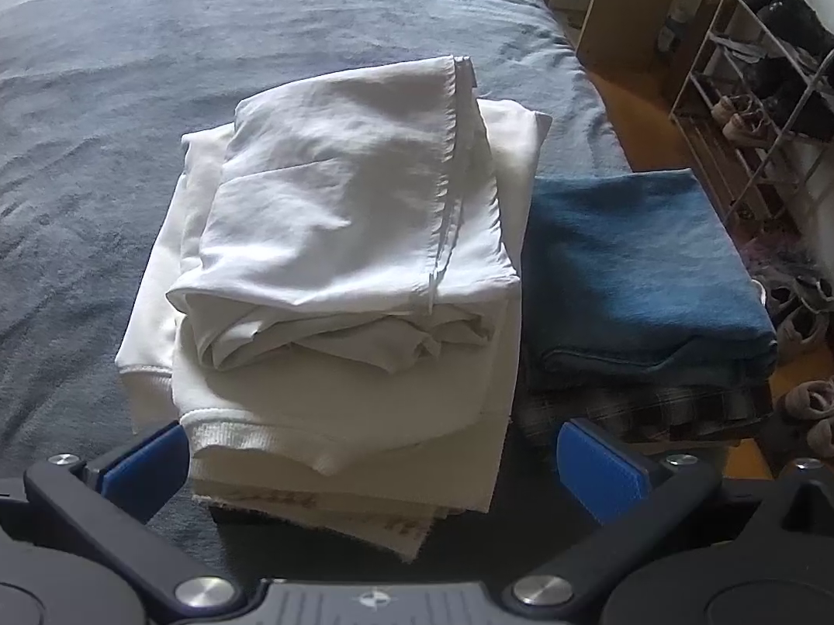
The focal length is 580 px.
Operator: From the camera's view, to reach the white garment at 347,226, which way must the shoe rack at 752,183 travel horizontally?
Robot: left
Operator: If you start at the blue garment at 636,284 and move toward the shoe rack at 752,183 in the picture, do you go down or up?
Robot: up
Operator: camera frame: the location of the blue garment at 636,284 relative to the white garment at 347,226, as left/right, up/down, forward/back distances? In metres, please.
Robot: 0.234 to the right, then 0.034 down, then 0.116 forward
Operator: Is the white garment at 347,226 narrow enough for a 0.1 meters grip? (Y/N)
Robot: N
